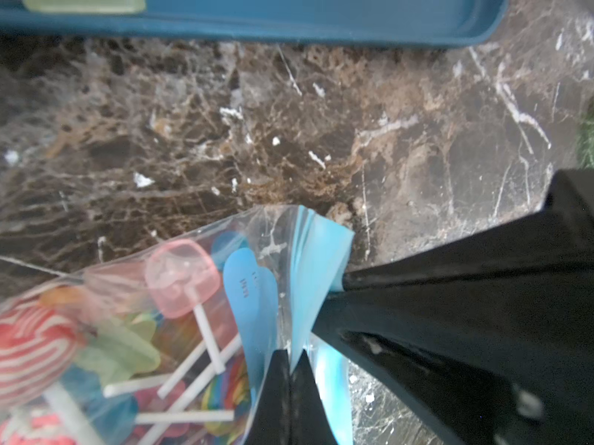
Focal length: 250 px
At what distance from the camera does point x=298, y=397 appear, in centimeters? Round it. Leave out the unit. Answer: 7
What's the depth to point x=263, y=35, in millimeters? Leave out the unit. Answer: 82
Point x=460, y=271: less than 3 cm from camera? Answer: No
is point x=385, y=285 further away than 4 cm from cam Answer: Yes
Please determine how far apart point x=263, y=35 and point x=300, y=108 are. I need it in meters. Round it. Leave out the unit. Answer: 0.03
